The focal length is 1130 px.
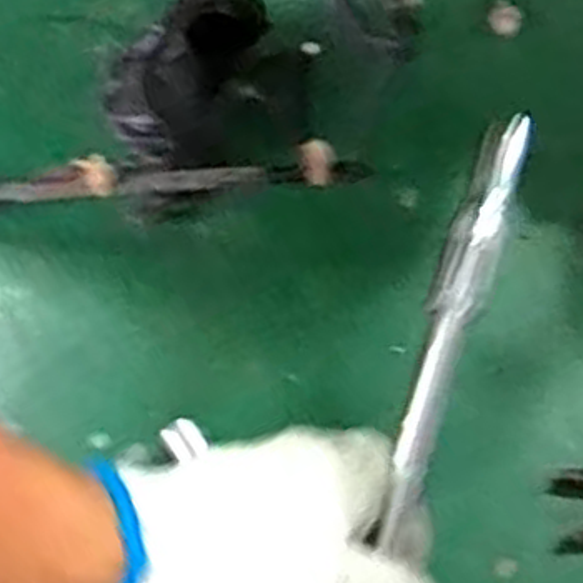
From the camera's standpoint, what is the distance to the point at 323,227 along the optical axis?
0.624 meters

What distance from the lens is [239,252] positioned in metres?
0.628

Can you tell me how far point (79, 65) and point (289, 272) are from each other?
185 mm

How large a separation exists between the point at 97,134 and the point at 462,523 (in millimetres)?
299

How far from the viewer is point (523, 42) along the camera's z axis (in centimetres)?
66.4

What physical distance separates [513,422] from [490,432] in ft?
0.045

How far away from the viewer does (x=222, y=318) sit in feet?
2.012

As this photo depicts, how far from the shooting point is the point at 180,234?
635 millimetres

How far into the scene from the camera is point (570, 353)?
0.579m

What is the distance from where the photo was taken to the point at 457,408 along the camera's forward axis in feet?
1.842

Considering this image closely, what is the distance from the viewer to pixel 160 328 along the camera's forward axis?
616 mm

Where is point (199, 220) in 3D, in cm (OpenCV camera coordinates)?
(-5.0, -3.9, 63.6)

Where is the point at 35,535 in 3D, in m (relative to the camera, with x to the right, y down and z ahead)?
(-0.067, 0.064, 0.303)

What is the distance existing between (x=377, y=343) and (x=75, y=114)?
0.226 meters

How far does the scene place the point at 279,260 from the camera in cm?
62.3

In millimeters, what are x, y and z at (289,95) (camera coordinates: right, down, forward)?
(-1, -109, 634)

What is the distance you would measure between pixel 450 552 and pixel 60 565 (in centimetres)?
29.0
